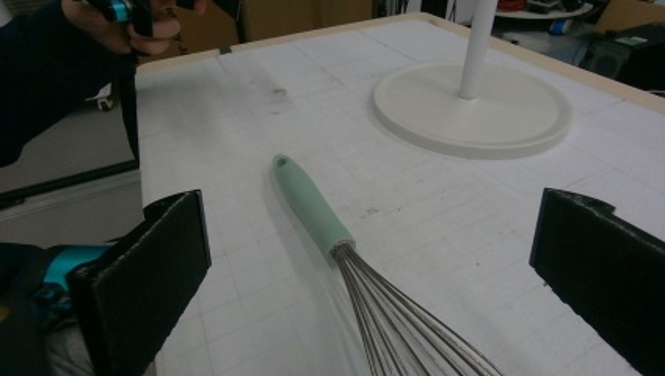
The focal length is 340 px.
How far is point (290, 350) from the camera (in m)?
0.186
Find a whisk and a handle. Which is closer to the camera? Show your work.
Whisk: pixel (414, 347), depth ≈ 18.4 cm
Handle: pixel (328, 232), depth ≈ 21.6 cm
Comparison: 18.4 < 21.6
Closer: whisk
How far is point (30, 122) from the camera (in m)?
0.376
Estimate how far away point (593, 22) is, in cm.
239.1
